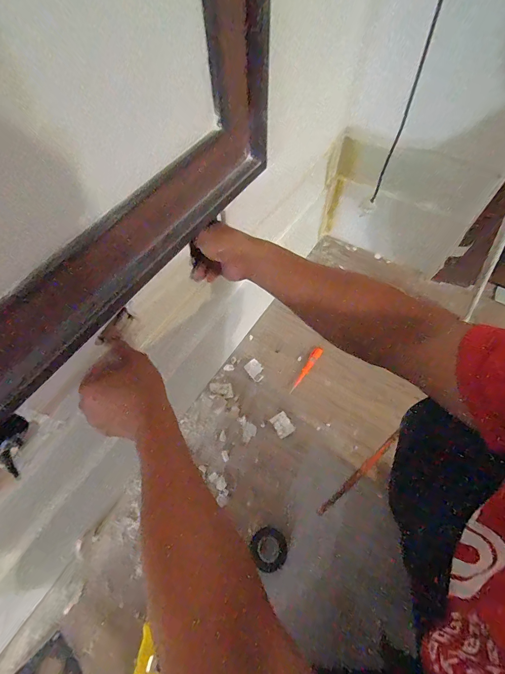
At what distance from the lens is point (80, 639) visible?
1.769 feet

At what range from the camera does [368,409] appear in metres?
0.706

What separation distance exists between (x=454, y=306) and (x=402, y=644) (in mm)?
753

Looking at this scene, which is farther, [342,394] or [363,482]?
[342,394]

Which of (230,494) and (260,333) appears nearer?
(230,494)

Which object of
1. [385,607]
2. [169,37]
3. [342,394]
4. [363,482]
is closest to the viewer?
[169,37]

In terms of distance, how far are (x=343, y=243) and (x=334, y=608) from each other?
2.719 ft

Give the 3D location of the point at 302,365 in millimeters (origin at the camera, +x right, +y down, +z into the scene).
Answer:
(118, 67, 751)

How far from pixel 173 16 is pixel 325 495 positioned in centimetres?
73.7

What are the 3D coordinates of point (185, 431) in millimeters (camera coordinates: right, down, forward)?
(-144, 204, 687)

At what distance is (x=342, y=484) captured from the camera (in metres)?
0.649

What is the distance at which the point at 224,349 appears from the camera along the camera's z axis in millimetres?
771

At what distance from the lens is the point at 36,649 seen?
0.518 metres

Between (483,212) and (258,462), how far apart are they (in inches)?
28.18

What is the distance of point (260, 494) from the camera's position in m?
0.634

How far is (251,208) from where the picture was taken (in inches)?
35.81

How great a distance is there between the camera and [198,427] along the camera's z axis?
0.691 m

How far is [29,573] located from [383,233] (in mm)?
1035

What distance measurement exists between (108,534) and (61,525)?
3.31 inches

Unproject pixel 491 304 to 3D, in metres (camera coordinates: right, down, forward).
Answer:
(0.619, -0.084, 0.826)

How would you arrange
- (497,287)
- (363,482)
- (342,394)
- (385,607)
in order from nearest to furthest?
(385,607), (363,482), (342,394), (497,287)

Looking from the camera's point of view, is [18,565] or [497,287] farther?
[497,287]

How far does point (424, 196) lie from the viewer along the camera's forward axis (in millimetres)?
719
